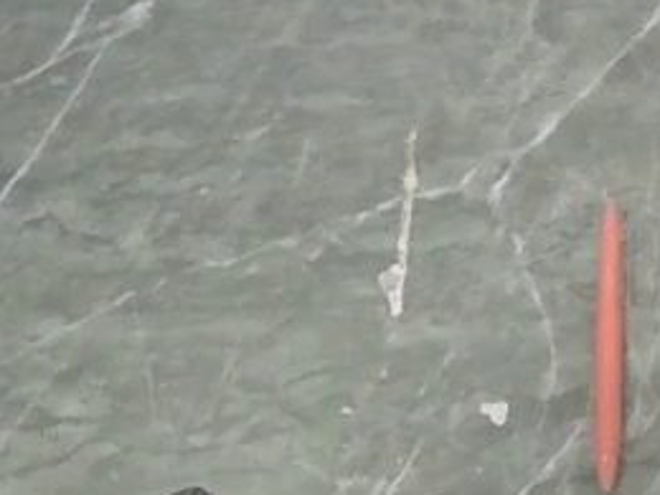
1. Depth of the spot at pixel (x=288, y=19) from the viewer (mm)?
603mm
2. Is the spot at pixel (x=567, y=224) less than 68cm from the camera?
yep
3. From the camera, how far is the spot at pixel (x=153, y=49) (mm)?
604mm
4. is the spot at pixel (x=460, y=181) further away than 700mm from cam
nope
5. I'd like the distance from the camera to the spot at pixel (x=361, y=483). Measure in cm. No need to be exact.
46cm
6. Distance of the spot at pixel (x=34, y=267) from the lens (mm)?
541mm
